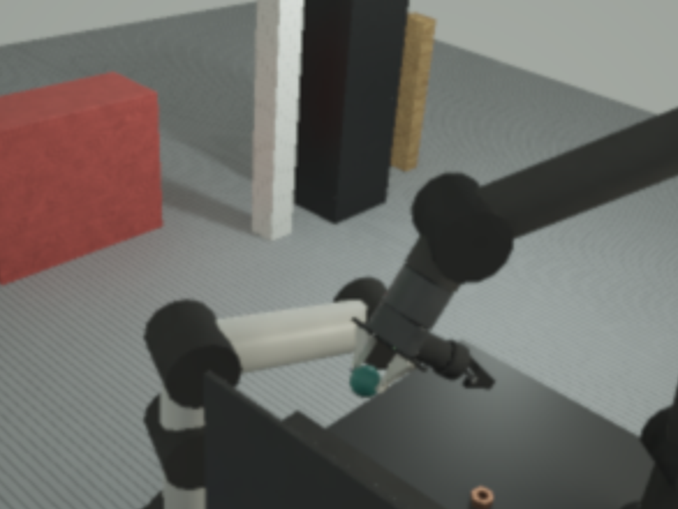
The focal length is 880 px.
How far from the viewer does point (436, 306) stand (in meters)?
1.03

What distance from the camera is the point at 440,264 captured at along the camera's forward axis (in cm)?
100.5

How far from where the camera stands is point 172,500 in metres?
1.25

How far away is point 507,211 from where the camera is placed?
1.00 m

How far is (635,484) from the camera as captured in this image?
1.47 metres

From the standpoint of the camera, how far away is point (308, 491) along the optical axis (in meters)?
0.84

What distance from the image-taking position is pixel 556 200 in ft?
3.25

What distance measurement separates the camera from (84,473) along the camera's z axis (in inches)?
96.85
